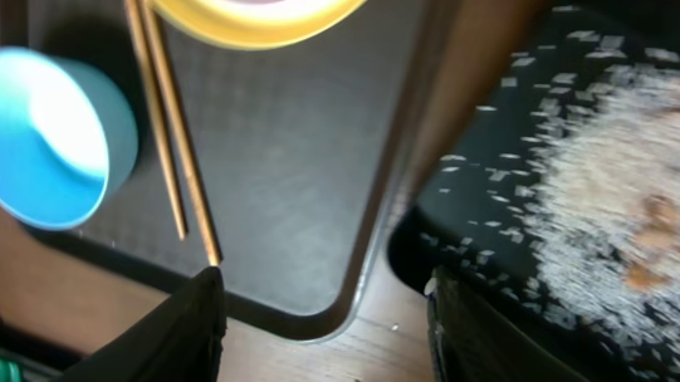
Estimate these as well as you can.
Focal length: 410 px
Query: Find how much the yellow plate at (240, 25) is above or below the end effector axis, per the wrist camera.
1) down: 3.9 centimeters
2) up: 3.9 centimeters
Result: 2
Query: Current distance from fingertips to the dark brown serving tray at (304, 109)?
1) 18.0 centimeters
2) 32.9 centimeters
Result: 1
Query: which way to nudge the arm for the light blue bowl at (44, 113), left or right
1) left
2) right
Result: 1
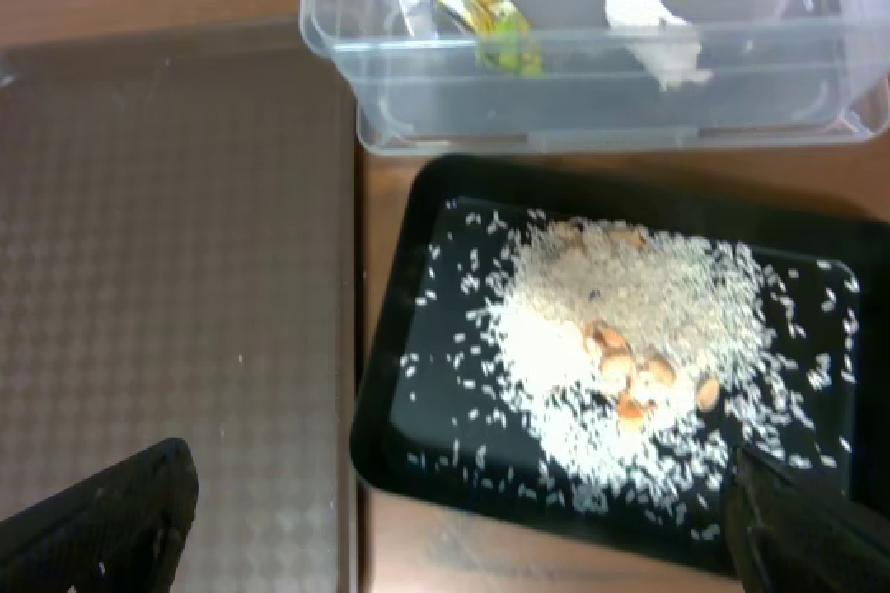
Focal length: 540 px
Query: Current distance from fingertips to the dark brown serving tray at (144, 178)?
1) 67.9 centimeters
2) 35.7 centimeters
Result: 2
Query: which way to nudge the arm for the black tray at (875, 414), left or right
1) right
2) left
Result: 1
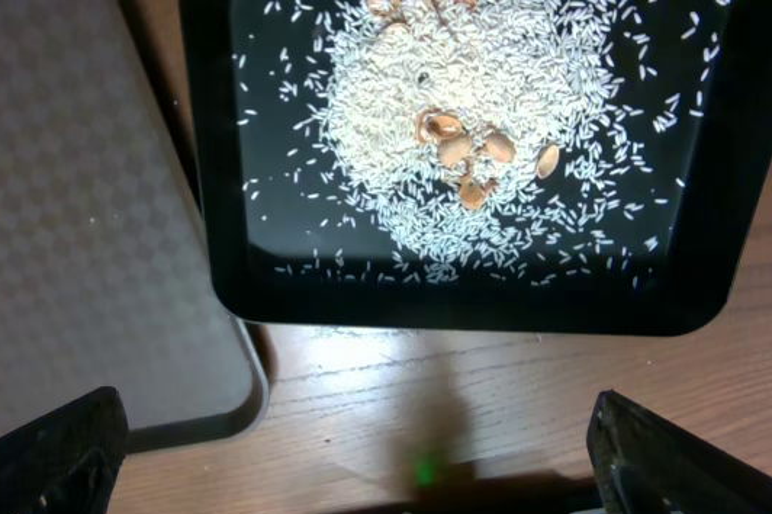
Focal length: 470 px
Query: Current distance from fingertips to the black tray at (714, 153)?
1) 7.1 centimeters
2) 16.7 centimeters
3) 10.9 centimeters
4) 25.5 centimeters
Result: 4
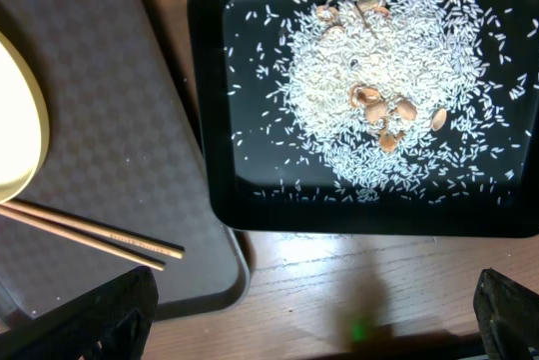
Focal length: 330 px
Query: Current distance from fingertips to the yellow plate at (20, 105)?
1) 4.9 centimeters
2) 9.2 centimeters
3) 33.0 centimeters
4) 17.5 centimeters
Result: 3
